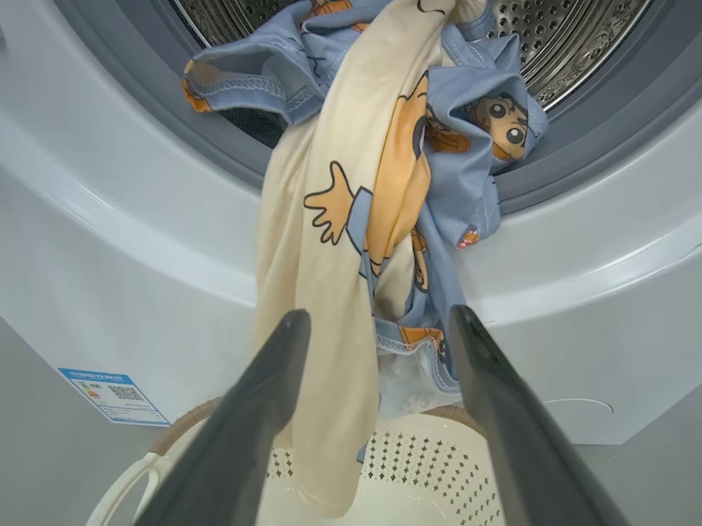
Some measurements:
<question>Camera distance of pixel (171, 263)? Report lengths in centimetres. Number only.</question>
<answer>23</answer>
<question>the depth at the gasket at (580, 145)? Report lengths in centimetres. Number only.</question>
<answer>17</answer>
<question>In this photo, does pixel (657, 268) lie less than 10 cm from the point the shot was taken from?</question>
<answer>no</answer>
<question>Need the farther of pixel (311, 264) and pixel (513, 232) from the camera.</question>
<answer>pixel (513, 232)</answer>
